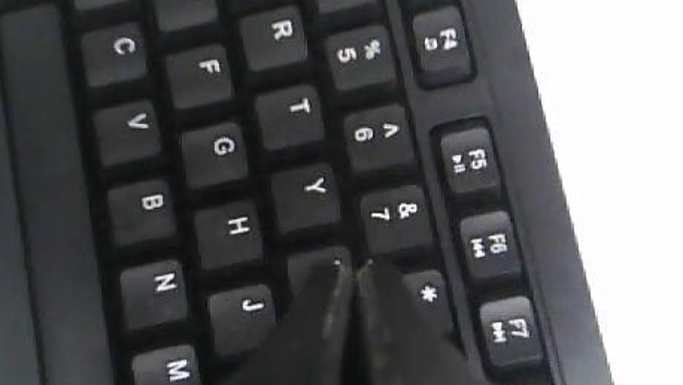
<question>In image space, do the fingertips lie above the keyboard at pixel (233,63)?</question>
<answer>No.</answer>
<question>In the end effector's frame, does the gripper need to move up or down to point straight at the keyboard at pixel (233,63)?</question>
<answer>Up.</answer>
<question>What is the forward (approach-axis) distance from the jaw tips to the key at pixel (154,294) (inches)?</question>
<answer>About 1.7 inches.</answer>
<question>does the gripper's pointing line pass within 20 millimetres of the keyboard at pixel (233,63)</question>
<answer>No.</answer>
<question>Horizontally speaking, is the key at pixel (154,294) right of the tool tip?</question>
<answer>No.</answer>
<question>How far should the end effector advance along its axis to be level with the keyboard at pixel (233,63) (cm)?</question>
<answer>About 6.8 centimetres.</answer>
